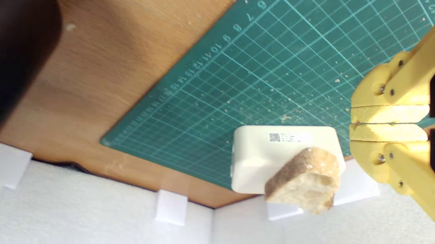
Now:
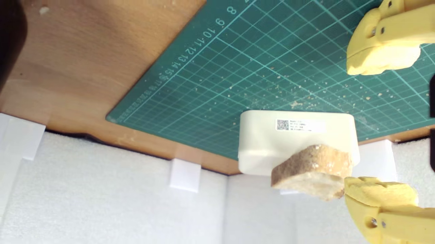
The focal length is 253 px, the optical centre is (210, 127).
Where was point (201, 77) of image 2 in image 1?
[203, 91]
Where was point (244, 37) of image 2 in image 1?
[245, 52]
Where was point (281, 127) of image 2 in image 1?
[273, 139]
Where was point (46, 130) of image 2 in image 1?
[32, 158]
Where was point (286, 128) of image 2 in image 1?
[278, 140]
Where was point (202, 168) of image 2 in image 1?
[188, 200]
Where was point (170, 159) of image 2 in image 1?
[156, 190]
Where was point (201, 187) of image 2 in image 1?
[187, 220]
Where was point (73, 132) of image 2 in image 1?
[60, 161]
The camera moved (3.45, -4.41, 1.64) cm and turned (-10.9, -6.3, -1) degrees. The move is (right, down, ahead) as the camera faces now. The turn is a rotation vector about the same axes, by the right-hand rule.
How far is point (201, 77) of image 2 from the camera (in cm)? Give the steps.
Same point in image 1: (203, 91)
Lens distortion: small
Without the rotation = (203, 91) rotated by (10.9, 6.3, 1) degrees = (232, 40)
Parallax in y = 40 - 77 = -37 px
Pixels from centre = 40 - 127 = -87 px
Depth = (focal length * move down - pixels from centre * move ahead) / parallax = (253 * (-4.41) - (-87) * 1.64) / (-37) = (-1115.73 - (-142.68)) / (-37) = -973.05 / (-37) = 26.3 cm
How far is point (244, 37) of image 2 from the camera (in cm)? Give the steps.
Same point in image 1: (245, 52)
Lens distortion: small
Without the rotation = (245, 52) rotated by (10.9, 6.3, 1) degrees = (280, -6)
Parallax in y = -6 - 37 = -43 px
Pixels from centre = -6 - 127 = -133 px
Depth = (focal length * move down - pixels from centre * move ahead) / parallax = (253 * (-4.41) - (-133) * 1.64) / (-43) = (-1115.73 - (-218.12)) / (-43) = -897.61 / (-43) = 20.9 cm
